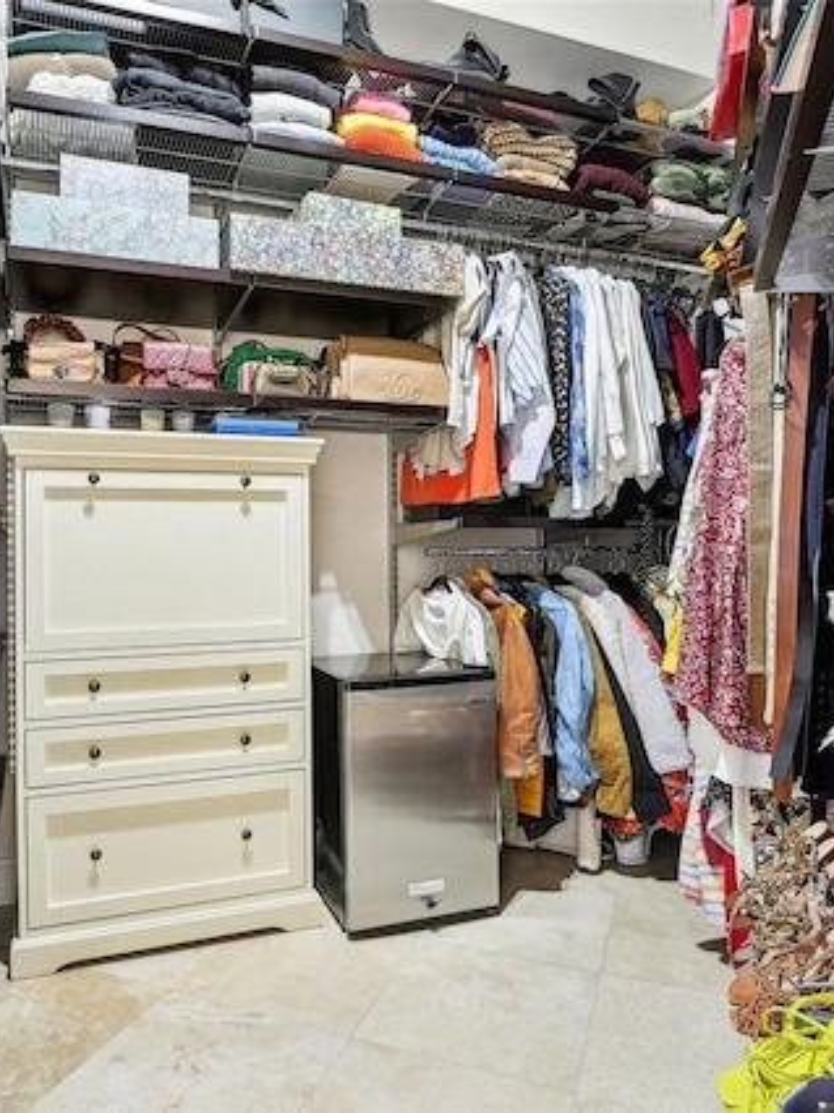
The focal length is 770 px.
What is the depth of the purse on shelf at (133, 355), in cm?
224.4
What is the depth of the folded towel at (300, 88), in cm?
215.2
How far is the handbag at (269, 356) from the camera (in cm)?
229.3
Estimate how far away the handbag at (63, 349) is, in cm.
206.8
